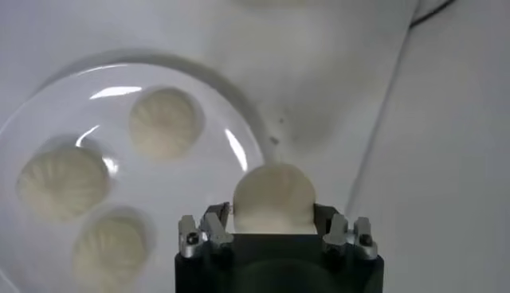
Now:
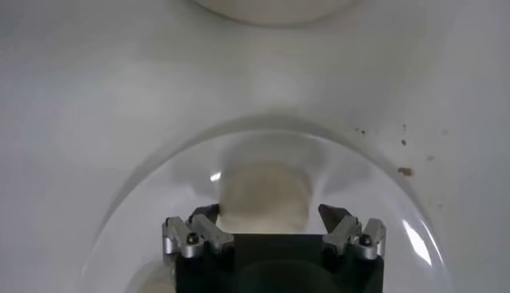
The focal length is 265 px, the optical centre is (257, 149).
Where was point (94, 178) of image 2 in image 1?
[32, 57]
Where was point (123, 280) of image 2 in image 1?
[39, 140]
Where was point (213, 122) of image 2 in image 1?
[147, 51]
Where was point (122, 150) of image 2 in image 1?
[64, 43]
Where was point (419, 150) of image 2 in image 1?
[288, 129]
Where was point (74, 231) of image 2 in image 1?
[4, 92]
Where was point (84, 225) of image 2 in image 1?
[14, 91]
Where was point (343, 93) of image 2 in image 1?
[254, 69]
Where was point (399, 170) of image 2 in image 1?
[269, 137]
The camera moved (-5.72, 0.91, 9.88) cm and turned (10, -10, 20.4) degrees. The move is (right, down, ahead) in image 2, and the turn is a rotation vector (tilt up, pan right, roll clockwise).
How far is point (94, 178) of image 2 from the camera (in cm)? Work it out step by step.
Same point in image 1: (32, 57)
Lens distortion: small
With the camera's turn undone = (32, 57) rotated by (-10, 10, -20.4) degrees = (97, 177)
Parallax in x = 97 - 94 = 3 px, too small to triangulate
Estimated depth: about 24.5 cm
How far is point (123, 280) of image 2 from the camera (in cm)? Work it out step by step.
Same point in image 1: (39, 140)
Lens distortion: small
With the camera's turn undone = (39, 140) rotated by (-10, 10, -20.4) degrees = (118, 247)
Parallax in y = 247 - 280 = -33 px
Pixels from centre = 247 - 149 = 98 px
Depth = (focal length * move down - pixels from centre * move ahead) / parallax = (265 * 0.91 - 98 * 9.88) / (-33) = (241.15 - 968.24) / (-33) = -727.09 / (-33) = 22.0 cm
